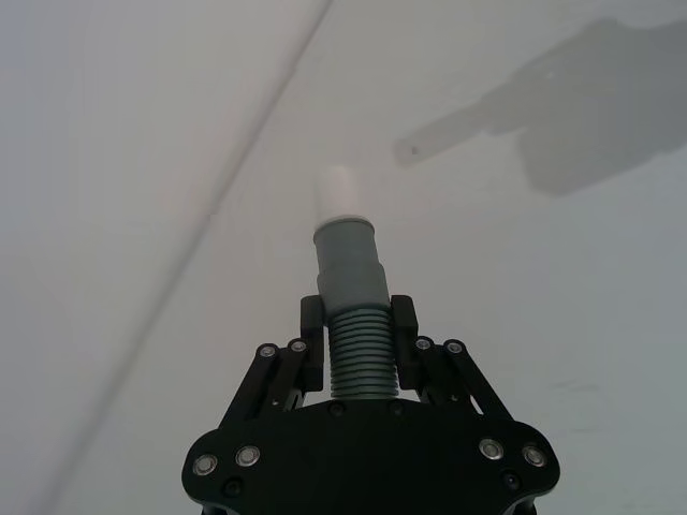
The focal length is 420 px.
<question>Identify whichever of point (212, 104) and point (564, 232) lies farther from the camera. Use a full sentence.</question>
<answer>In this photo, of point (212, 104) and point (564, 232), the more distant one is point (212, 104).</answer>
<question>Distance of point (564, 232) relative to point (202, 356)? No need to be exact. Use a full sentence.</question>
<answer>Point (202, 356) and point (564, 232) sit about 19 centimeters from each other.</answer>
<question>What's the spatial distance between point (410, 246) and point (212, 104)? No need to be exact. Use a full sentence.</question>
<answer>Point (410, 246) and point (212, 104) are 21 centimeters apart.</answer>
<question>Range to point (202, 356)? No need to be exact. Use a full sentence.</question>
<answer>In camera coordinates, point (202, 356) has a depth of 21 centimeters.</answer>
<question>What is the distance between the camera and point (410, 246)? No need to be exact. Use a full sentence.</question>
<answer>Point (410, 246) appears at a camera distance of 22 centimeters.</answer>
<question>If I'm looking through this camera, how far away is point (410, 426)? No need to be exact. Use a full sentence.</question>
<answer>Point (410, 426) appears at a camera distance of 10 centimeters.</answer>
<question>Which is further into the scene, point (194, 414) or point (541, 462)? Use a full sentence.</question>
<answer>Depth comparison of point (194, 414) and point (541, 462): the farther is point (194, 414).</answer>
